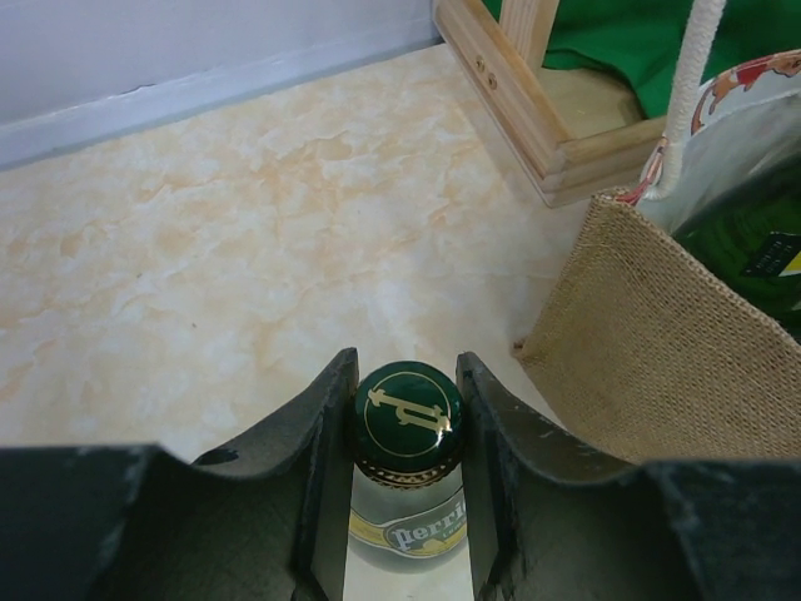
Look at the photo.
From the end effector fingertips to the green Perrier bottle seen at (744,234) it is 18 cm.
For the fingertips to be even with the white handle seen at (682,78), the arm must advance 9 cm.
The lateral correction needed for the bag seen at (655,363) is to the right.
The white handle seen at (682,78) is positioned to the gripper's right.
